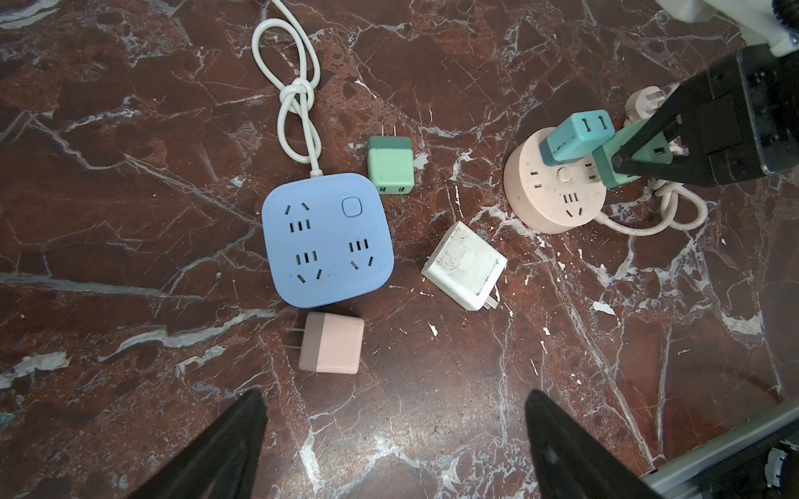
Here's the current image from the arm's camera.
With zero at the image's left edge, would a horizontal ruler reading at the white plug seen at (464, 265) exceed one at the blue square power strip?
Yes

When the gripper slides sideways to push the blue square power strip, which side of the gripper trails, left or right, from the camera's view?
Right

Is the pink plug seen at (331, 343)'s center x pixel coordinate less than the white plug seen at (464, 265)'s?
Yes

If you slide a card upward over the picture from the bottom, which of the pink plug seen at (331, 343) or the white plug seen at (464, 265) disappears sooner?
The pink plug

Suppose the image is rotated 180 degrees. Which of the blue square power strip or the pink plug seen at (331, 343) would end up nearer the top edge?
The pink plug

